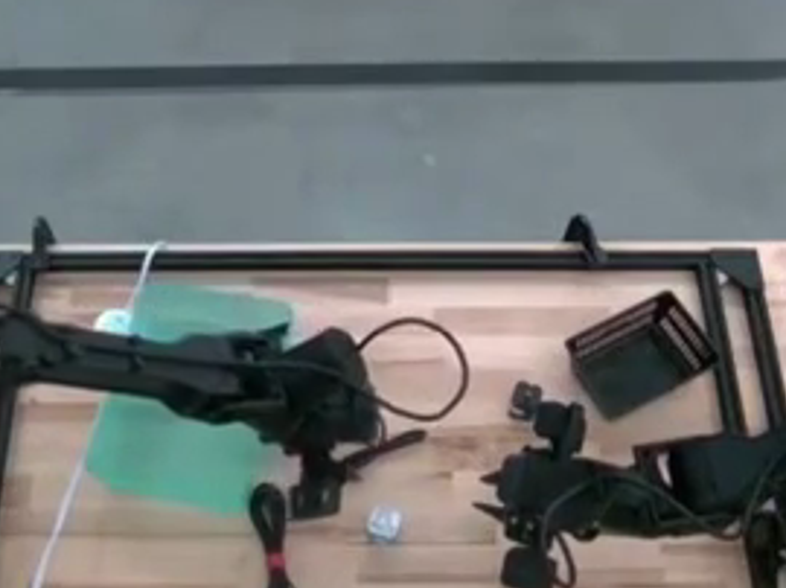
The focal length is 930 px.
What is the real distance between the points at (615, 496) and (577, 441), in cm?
16.8
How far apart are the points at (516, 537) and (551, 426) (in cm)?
11.3
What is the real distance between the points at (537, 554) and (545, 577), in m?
0.028
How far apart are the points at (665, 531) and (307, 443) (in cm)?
35.6
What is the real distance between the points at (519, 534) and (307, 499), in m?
0.214
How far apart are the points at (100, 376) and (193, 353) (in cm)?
9.3
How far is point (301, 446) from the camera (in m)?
0.952
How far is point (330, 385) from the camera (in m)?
0.860
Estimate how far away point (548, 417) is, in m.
0.912
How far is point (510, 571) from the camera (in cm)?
87.6
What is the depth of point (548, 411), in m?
0.915
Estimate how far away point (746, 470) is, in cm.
76.1
